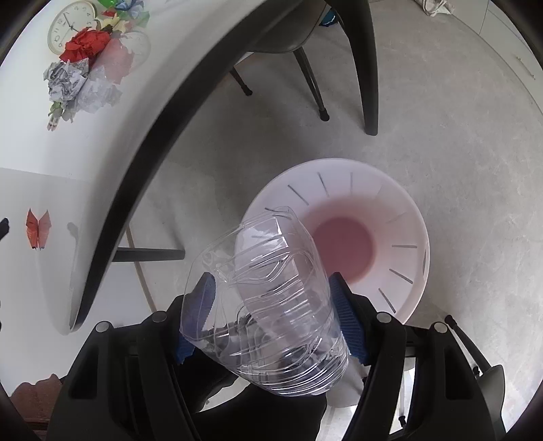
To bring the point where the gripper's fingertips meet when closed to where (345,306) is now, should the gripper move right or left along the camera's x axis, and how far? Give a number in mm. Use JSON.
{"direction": "right", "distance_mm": 35}

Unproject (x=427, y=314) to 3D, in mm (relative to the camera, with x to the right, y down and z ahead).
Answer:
(607, 351, 585)

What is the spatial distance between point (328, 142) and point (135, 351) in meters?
0.833

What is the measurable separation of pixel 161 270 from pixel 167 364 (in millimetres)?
1201

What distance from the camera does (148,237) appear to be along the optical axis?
3.662ft

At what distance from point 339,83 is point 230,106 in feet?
1.765

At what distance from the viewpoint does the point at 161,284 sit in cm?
106.9

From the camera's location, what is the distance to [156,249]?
90.2 centimetres

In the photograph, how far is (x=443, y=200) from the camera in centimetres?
58.3

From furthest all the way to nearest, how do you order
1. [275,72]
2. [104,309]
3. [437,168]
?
[104,309] → [275,72] → [437,168]

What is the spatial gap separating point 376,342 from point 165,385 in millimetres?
78

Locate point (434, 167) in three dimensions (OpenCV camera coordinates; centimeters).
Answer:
(62.3, -21.7, 59.6)

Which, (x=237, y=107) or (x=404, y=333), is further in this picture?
(x=237, y=107)

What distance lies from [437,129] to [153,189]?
4.847 ft

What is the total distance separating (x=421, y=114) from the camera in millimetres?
604

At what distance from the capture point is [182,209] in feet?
3.290

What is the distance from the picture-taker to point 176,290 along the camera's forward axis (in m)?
1.019

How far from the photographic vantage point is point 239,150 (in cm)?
88.8

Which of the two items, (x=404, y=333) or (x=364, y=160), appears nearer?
(x=404, y=333)

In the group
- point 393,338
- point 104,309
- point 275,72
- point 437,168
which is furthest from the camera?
point 104,309

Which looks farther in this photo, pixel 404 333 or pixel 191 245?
pixel 191 245

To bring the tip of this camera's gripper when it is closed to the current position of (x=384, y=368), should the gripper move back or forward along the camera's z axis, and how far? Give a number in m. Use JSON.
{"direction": "back", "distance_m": 0.082}

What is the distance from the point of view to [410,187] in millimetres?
638

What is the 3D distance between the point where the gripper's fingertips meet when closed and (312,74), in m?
0.665

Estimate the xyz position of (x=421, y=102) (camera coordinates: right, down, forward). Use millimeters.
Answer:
(637, -517, 599)

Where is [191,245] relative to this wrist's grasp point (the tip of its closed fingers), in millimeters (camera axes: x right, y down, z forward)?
(-397, 68, 849)

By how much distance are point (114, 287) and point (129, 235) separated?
36.5 cm
